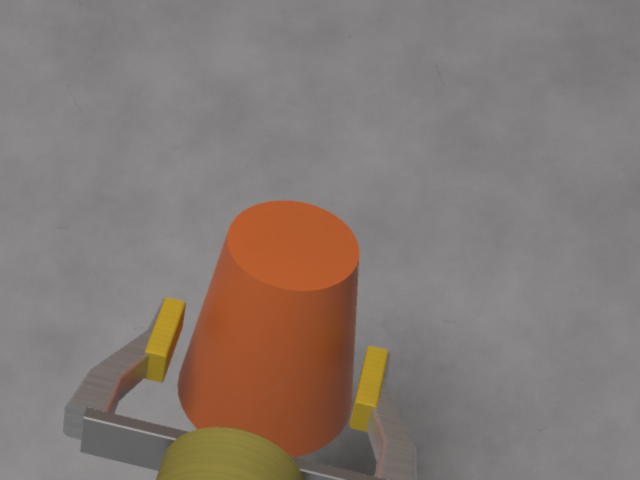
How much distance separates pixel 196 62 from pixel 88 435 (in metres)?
0.459

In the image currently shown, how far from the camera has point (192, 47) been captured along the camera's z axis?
1.071 m

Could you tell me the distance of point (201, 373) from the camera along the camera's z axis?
71.0cm

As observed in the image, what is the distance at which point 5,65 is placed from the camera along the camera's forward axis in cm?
107.1

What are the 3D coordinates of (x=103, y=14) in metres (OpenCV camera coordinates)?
(-0.143, -0.149, 1.085)

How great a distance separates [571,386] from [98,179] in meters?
0.320

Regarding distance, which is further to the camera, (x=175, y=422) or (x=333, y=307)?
(x=175, y=422)

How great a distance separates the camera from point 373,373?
0.689m

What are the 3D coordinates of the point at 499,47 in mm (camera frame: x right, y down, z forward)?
(116, -124, 1062)

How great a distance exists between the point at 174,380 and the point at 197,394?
25.8 cm

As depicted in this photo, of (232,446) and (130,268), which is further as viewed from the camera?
(130,268)

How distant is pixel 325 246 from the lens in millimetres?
687

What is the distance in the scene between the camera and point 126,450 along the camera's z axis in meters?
0.651

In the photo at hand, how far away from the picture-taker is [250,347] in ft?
2.244

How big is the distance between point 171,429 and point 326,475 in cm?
6.4

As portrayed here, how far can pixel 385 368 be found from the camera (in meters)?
0.693

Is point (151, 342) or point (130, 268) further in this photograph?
point (130, 268)
